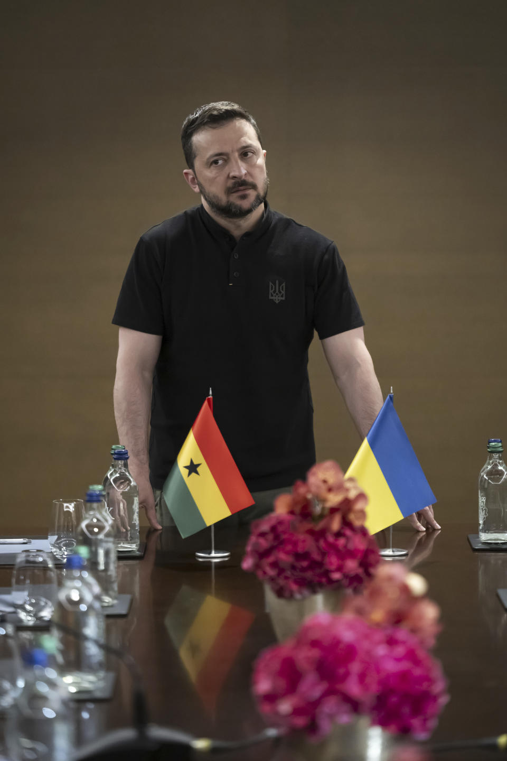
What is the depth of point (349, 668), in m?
3.591
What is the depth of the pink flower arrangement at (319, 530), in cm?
508.3
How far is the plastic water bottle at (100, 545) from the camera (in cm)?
538.4
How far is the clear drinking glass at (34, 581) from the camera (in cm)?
530.0
